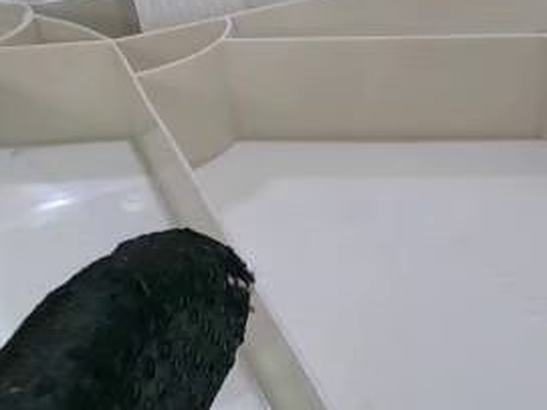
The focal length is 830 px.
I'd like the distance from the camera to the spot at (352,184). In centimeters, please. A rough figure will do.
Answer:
24 centimeters
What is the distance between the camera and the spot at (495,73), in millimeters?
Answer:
238 millimeters
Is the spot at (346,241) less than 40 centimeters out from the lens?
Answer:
yes
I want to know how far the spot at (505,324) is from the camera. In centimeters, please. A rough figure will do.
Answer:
18 centimeters
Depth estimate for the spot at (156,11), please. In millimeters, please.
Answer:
265 millimeters
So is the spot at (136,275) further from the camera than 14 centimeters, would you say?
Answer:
no
